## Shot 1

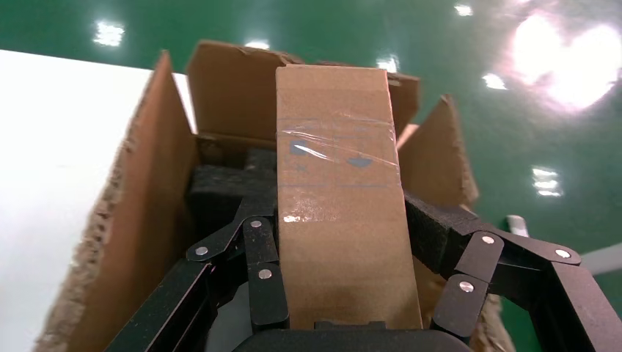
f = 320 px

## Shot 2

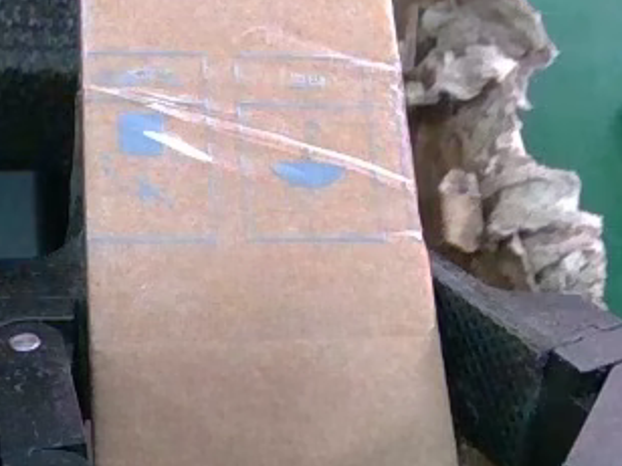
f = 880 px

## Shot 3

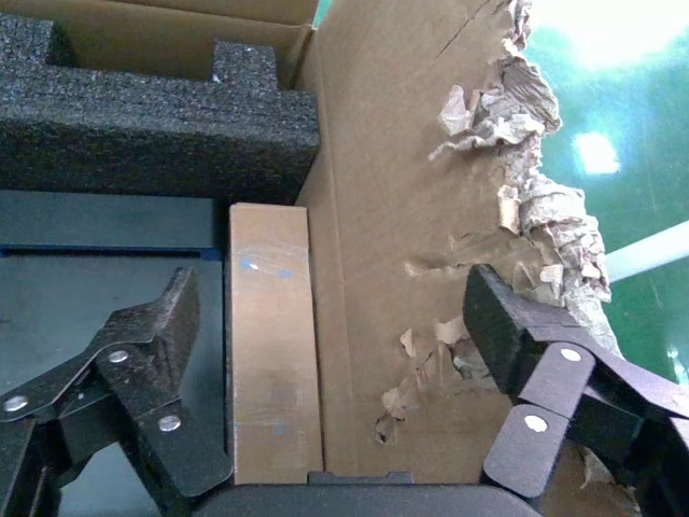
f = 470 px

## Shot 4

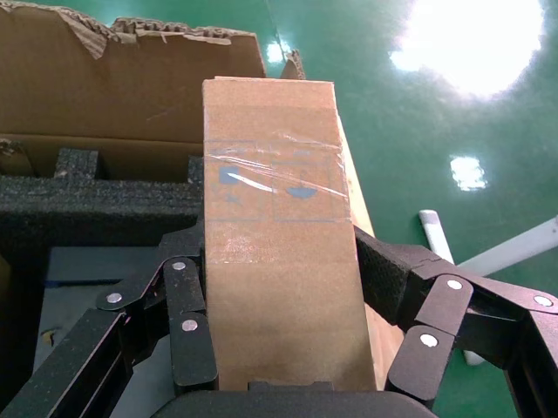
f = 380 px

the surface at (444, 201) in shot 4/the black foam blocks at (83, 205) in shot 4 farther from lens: the surface at (444, 201) in shot 4
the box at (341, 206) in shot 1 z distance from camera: 12.6 cm
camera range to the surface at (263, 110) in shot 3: 29.6 cm
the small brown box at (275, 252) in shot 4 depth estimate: 12.4 cm
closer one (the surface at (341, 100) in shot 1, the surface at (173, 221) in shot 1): the surface at (341, 100) in shot 1
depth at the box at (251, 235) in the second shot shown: 12.7 cm
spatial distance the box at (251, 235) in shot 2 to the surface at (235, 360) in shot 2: 1.8 cm
